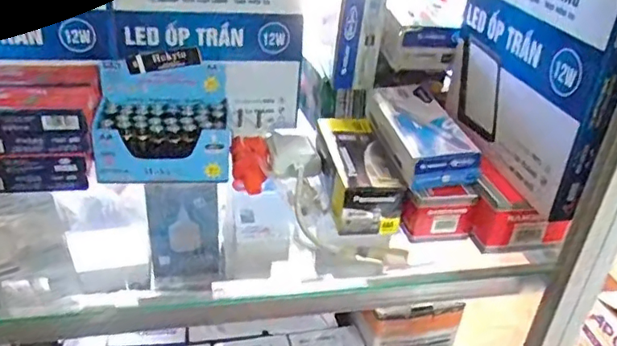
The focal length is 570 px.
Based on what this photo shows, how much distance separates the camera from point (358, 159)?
1.630ft

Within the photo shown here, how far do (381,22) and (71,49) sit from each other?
0.296 metres

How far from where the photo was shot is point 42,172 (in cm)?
48.0

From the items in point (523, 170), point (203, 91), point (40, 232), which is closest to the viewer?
point (523, 170)

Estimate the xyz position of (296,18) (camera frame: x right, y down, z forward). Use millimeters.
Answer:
(-12, -155, 566)

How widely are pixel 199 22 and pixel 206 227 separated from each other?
255 millimetres

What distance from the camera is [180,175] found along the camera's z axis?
0.512m

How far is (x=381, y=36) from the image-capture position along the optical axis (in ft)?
1.769

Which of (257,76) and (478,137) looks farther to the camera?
(257,76)

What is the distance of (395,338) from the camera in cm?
63.3

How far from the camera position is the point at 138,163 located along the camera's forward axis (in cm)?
50.6

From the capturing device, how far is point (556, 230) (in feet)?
1.517

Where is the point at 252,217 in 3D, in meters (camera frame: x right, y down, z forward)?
(-0.058, 0.047, 0.590)

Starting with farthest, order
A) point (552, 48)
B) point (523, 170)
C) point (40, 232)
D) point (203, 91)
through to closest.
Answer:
1. point (40, 232)
2. point (203, 91)
3. point (523, 170)
4. point (552, 48)

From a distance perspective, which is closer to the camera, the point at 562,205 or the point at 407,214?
the point at 562,205

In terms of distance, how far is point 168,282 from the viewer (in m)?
0.712

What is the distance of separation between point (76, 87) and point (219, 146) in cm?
13.5

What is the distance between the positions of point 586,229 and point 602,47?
5.24 inches

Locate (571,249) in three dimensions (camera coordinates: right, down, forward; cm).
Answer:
(19.6, 5.7, 42.1)

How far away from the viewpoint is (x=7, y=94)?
468mm

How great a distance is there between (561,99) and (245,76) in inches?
12.29

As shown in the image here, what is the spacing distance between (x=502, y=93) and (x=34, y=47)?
42.7 centimetres

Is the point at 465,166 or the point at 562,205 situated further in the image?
the point at 465,166
